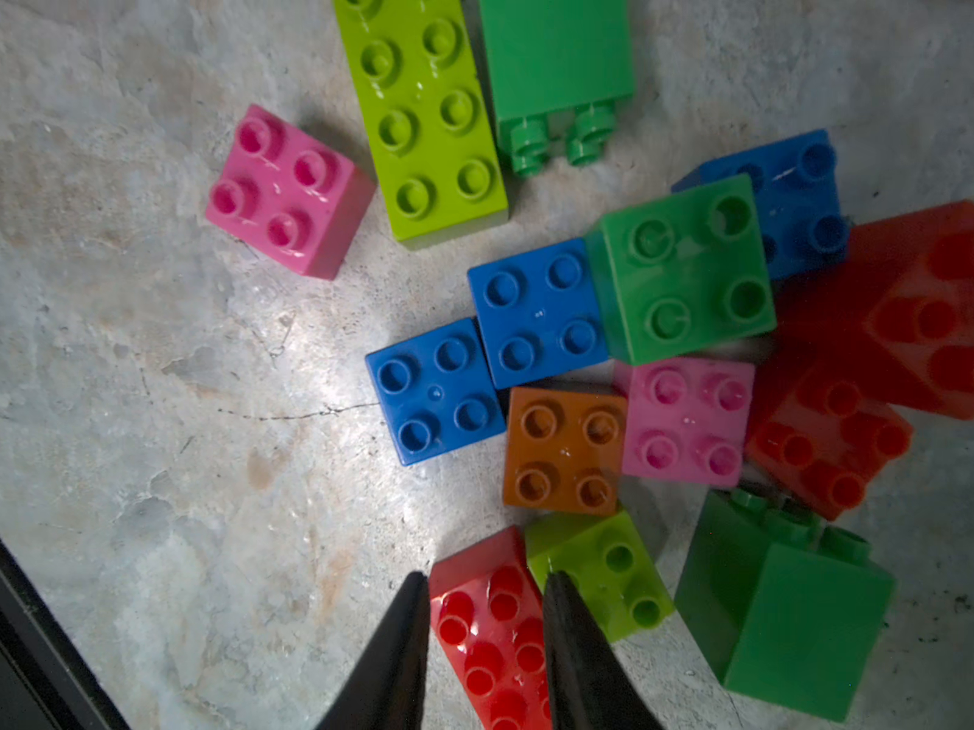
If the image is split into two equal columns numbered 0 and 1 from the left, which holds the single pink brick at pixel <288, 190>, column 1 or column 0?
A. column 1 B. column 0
B. column 0
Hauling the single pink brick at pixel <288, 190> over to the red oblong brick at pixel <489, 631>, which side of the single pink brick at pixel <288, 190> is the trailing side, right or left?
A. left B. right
A. left
